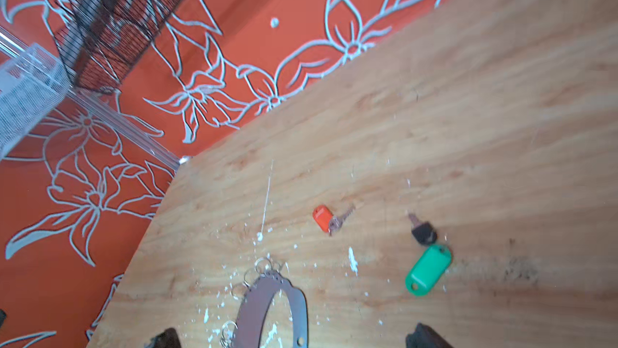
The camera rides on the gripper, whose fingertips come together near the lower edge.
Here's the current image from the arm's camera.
1. My fingers vs the green key at <428, 270>: how far apart, left to right, in m? Roughly is fine.
Right: 0.12 metres
2. Would the green key at <428, 270> remain out ahead of the end effector after it moves 0.064 metres forward? (Y/N)
Y
